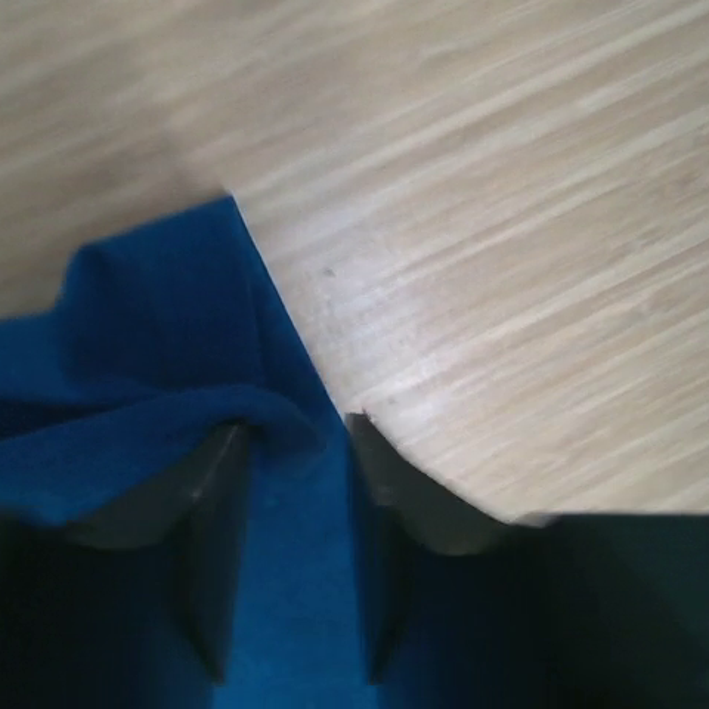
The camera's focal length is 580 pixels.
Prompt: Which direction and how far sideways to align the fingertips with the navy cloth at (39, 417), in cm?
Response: 6.3cm left.

